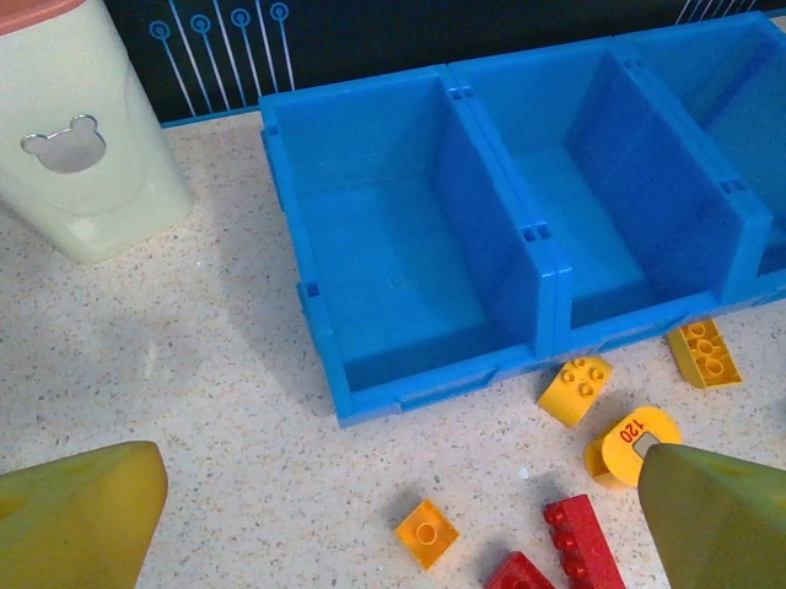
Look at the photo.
If the yellow block located at (571, 393) drifted to the right in the image and the orange square lego located at (426, 533) didn't move, would the two get closer horizontally?
no
Would shifting the beige bottle located at (91, 174) to the right, in the camera's view, reduce its clearance from the orange square lego located at (426, 533)?
yes
If this photo were rotated 90 degrees counterclockwise, would the beige bottle located at (91, 174) end up below or above the yellow block located at (571, 393)?
below
